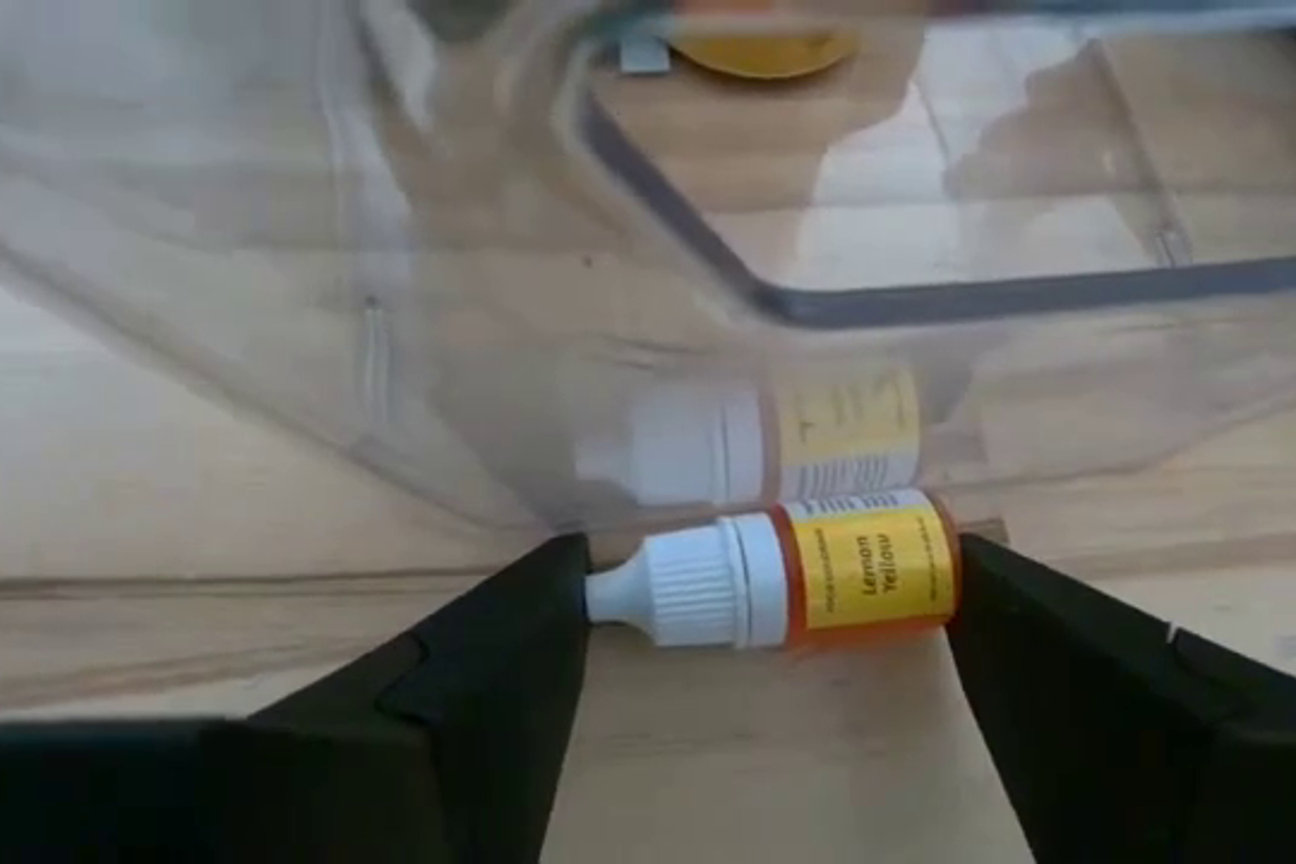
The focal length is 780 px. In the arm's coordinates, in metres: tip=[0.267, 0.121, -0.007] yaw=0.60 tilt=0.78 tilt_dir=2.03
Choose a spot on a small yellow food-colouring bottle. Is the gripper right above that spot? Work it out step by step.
Small yellow food-colouring bottle: at (826, 577)
Going straight down, the gripper lands at: (771, 574)
Error right in the image ≈ 0.005 m
Error up in the image ≈ -0.003 m
Image right, in the arm's axes = (cos(yaw), sin(yaw)) = (cos(0.60), sin(0.60)) = (0.825, 0.565)
Image up, in the arm's axes = (-sin(yaw), cos(yaw)) = (-0.565, 0.825)
Move = error right · image right + error up · image up = 0.005 · (0.825, 0.565) + (-0.003) · (-0.565, 0.825) = (0.006, 0.000) m
Target = tip + move = (0.267, 0.121) + (0.006, 0.000) = (0.273, 0.121) m
Length of the move = √(0.006² + 0.000²) = 0.006 m
Lined up (within 0.02 m)? 0.006 < 0.02, so yes
